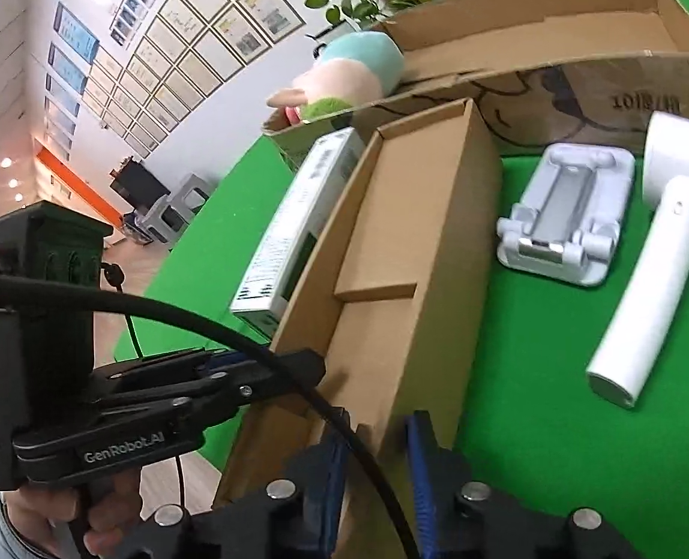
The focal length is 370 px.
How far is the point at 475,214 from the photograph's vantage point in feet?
0.593

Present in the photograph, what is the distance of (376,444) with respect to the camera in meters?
0.105

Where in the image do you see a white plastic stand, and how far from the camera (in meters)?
(567, 212), 0.169 meters

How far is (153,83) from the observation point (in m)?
2.090

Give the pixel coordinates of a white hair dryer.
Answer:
(668, 254)

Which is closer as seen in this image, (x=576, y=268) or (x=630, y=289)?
(x=630, y=289)

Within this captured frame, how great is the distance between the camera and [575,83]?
0.167 metres

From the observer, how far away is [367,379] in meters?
0.159

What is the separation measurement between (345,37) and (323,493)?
1.614 ft

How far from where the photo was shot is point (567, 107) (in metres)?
0.185

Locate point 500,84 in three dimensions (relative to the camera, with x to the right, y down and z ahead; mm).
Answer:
(96, -130, 199)

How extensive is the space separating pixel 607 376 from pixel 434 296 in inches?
2.96

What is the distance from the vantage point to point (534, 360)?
0.517 feet

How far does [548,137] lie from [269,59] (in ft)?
6.054

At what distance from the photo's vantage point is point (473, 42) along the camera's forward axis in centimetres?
42.8

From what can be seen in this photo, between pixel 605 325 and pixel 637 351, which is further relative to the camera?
pixel 605 325

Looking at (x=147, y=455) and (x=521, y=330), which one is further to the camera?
(x=521, y=330)

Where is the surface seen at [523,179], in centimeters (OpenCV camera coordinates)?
(12.1, -7.2, 22.5)

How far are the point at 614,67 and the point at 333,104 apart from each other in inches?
10.37
